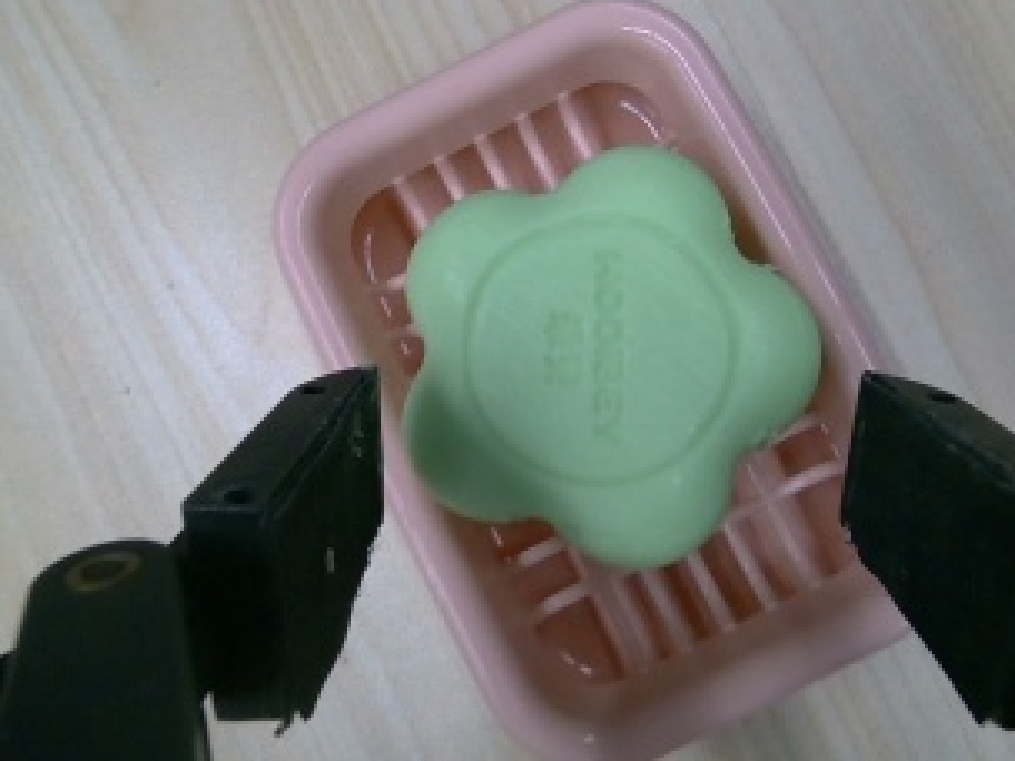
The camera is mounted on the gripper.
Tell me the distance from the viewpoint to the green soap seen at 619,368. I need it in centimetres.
10.3 cm
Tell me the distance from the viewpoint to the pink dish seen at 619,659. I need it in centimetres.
13.4 cm
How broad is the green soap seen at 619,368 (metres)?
0.060 m
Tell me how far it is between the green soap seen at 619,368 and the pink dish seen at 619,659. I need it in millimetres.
62 mm
